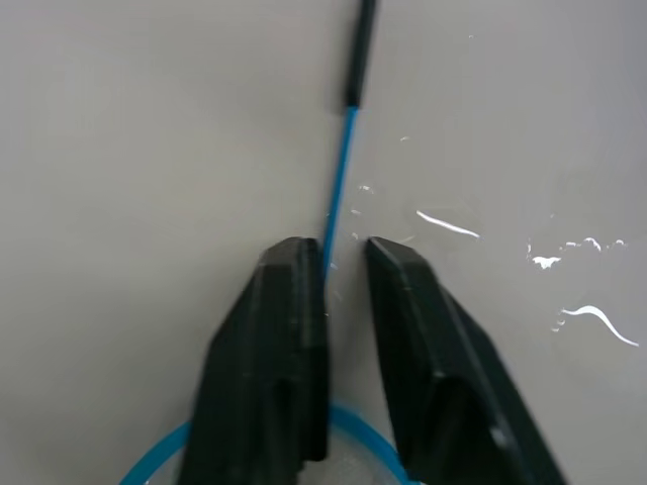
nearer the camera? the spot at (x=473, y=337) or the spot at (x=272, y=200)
The spot at (x=473, y=337)
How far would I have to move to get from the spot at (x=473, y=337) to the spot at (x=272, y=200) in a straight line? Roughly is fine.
0.06 metres
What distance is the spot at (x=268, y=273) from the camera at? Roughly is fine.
0.07 metres
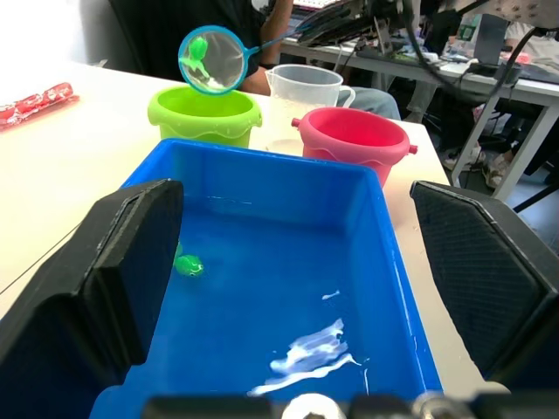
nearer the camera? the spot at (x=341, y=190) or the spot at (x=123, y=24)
The spot at (x=341, y=190)
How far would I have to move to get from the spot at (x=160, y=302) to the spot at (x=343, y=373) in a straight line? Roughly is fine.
0.18 metres
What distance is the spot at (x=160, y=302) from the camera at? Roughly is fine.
0.08 metres
